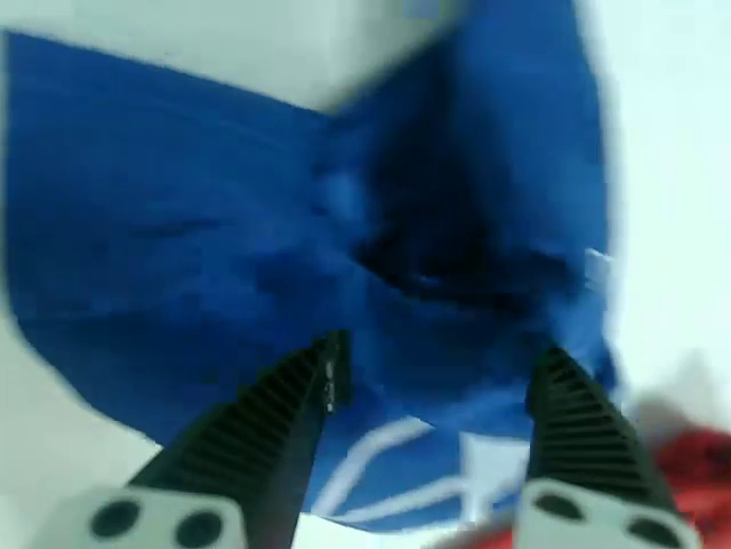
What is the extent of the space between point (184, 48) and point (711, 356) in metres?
0.238

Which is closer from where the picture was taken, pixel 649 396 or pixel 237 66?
pixel 237 66

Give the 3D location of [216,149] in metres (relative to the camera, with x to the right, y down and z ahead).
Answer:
(-0.054, -0.042, 0.173)

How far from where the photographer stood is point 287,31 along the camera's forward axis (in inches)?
6.86

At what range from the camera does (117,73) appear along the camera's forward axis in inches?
6.60

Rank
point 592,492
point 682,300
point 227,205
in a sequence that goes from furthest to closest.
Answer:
1. point 682,300
2. point 227,205
3. point 592,492

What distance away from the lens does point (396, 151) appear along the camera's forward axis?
6.72 inches

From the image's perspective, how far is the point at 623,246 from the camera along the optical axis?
0.663 ft

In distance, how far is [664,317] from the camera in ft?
0.694

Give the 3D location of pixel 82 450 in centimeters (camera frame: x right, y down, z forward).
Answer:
(-12.2, 7.3, 21.4)

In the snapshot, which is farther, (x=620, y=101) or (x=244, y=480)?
(x=620, y=101)

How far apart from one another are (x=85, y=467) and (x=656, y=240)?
9.86 inches

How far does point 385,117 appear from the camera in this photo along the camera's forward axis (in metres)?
0.169

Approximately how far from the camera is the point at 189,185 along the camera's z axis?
6.80 inches

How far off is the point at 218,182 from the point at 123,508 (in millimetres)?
119

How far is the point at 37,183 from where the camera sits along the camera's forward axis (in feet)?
0.570

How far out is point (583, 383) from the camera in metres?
0.111

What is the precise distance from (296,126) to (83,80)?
6.9cm

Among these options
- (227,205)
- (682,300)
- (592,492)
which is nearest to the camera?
(592,492)

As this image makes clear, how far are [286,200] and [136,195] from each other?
5.0 centimetres

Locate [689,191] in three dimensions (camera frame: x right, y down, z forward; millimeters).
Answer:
(120, -32, 197)

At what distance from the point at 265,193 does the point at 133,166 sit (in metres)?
0.045
